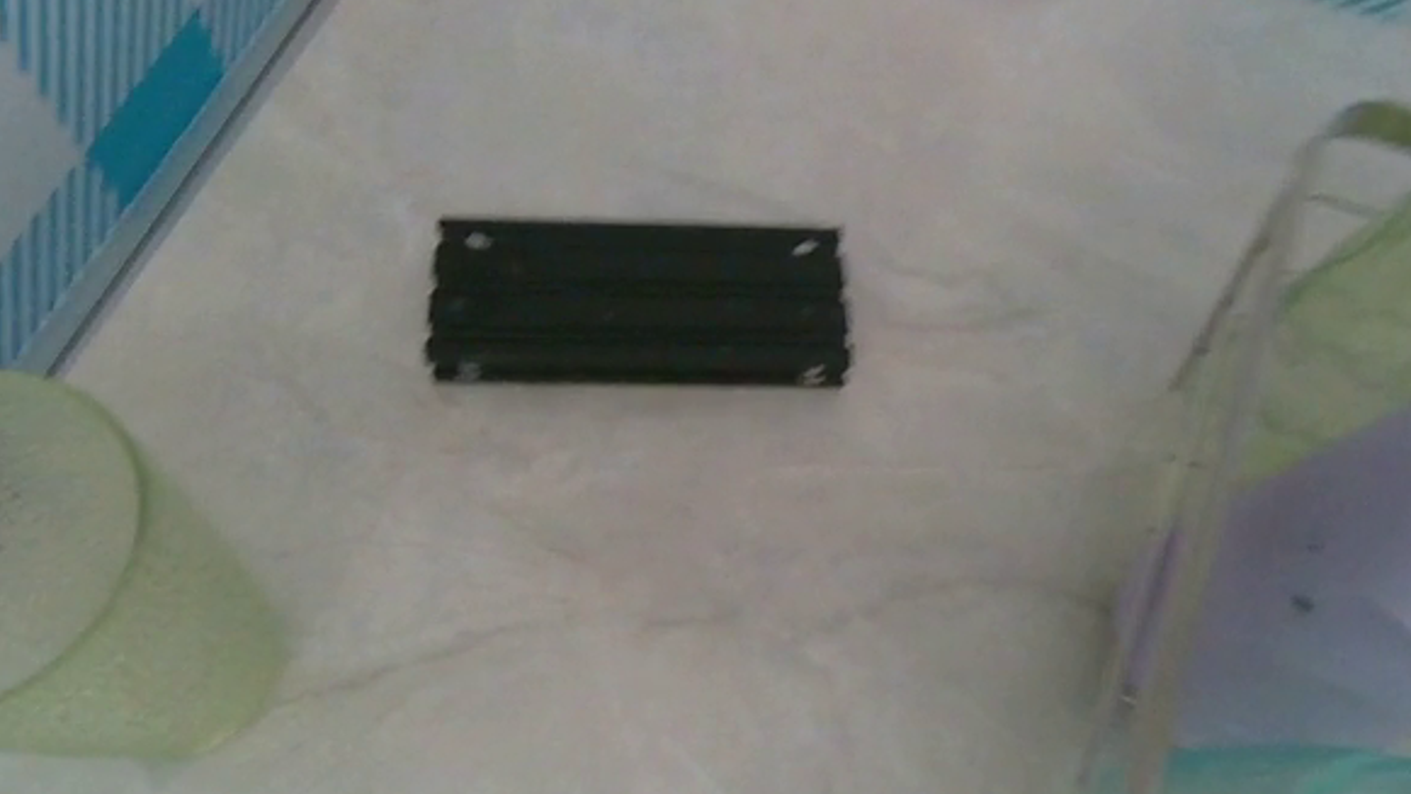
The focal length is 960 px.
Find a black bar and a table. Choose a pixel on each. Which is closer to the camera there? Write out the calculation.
Black bar: pixel (639, 302), depth: about 34.1 cm
Table: pixel (710, 736), depth: about 30.4 cm
Depths: 30.4 < 34.1
Answer: table
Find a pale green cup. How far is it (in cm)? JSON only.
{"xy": [100, 574], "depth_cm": 19.3}
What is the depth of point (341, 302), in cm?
35.3
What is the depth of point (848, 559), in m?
0.331
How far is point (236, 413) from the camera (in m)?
0.333
